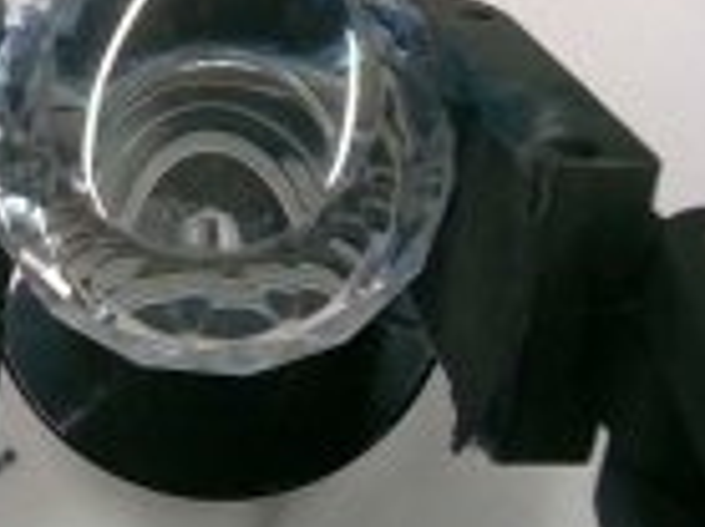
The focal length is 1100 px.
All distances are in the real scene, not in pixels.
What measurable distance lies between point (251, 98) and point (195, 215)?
0.41 inches

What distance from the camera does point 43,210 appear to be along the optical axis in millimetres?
82

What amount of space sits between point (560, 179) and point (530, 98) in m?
0.011

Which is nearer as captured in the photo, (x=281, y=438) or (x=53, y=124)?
(x=53, y=124)

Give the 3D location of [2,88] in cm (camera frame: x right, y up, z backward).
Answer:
(-2.8, 1.4, -8.3)

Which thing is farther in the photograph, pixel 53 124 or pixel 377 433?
pixel 377 433

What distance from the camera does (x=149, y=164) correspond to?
8.6 centimetres

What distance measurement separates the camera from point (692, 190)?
149 mm

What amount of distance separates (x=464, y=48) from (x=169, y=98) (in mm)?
27

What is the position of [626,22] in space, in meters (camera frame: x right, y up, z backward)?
(0.035, 0.032, -0.152)

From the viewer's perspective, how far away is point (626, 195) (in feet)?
0.273

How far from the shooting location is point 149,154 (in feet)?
0.283

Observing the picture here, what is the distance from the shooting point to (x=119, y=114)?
8.6 centimetres

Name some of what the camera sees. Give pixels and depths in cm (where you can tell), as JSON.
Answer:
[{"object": "small white paper sheet", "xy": [682, 129], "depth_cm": 15.0}, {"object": "faceted clear crystal knob", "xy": [220, 154]}]

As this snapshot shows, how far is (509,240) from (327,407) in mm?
33

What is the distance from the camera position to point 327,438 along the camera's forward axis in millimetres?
111

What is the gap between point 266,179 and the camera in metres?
0.089
